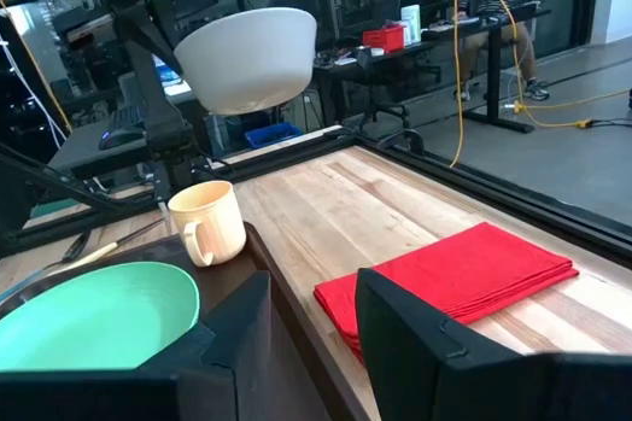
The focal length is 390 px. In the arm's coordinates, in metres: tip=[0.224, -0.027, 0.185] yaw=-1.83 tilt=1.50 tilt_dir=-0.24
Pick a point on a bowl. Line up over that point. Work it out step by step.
Bowl: at (246, 56)
Spot straight below the gripper: below the image
Gap right in the image ~ -0.025 m
Gap up in the image ~ 0.323 m
Image right, in the arm's axes = (cos(yaw), sin(yaw)) = (cos(-1.83), sin(-1.83)) = (-0.256, -0.967)
Image up, in the arm's axes = (-sin(yaw), cos(yaw)) = (0.967, -0.256)
Move = gap right * image right + gap up * image up = -0.025 * (-0.256, -0.967) + 0.323 * (0.967, -0.256) = (0.319, -0.059) m
Goal = tip + move = (0.224, -0.027) + (0.319, -0.059) = (0.543, -0.086) m
Length of the move = sqrt(0.319**2 + (-0.059)**2) = 0.324 m
Lined up before moving (within 0.02 m)? 0.324 >= 0.02, so no
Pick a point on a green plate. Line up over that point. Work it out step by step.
Green plate: at (112, 315)
Spot straight below the gripper: below the image
Gap right in the image ~ -0.254 m
Gap up in the image ~ 0.279 m
Image right, in the arm's axes = (cos(yaw), sin(yaw)) = (cos(-1.83), sin(-1.83)) = (-0.256, -0.967)
Image up, in the arm's axes = (-sin(yaw), cos(yaw)) = (0.967, -0.256)
Move = gap right * image right + gap up * image up = -0.254 * (-0.256, -0.967) + 0.279 * (0.967, -0.256) = (0.335, 0.174) m
Goal = tip + move = (0.224, -0.027) + (0.335, 0.174) = (0.559, 0.147) m
Length of the move = sqrt(0.335**2 + 0.174**2) = 0.377 m
Lined up before moving (within 0.02 m)? 0.377 >= 0.02, so no
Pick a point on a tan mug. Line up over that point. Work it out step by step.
Tan mug: at (206, 210)
Spot straight below the gripper: below the image
Gap right in the image ~ -0.119 m
Gap up in the image ~ 0.341 m
Image right, in the arm's axes = (cos(yaw), sin(yaw)) = (cos(-1.83), sin(-1.83)) = (-0.256, -0.967)
Image up, in the arm's axes = (-sin(yaw), cos(yaw)) = (0.967, -0.256)
Move = gap right * image right + gap up * image up = -0.119 * (-0.256, -0.967) + 0.341 * (0.967, -0.256) = (0.360, 0.028) m
Goal = tip + move = (0.224, -0.027) + (0.360, 0.028) = (0.584, 0.001) m
Length of the move = sqrt(0.360**2 + 0.028**2) = 0.361 m
Lined up before moving (within 0.02 m)? 0.361 >= 0.02, so no
